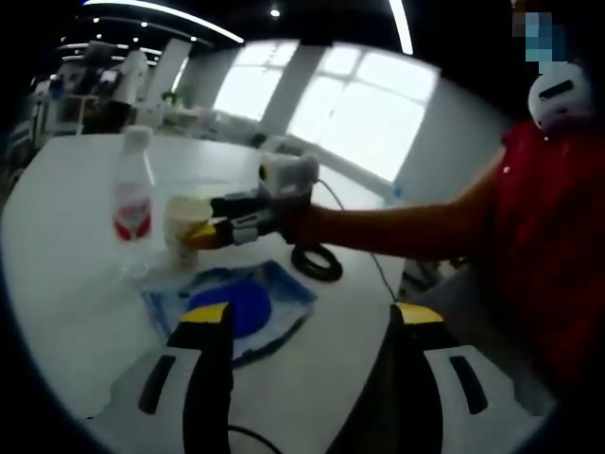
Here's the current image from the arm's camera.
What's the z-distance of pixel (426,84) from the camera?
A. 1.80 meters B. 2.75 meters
A.
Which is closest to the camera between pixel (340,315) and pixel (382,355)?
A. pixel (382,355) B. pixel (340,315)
A.
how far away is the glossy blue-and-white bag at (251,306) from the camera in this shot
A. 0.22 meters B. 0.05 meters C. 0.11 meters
A.
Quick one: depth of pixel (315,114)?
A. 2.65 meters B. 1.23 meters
A.
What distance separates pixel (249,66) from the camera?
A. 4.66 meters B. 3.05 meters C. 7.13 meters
B.
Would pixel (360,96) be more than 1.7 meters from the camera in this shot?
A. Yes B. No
A.
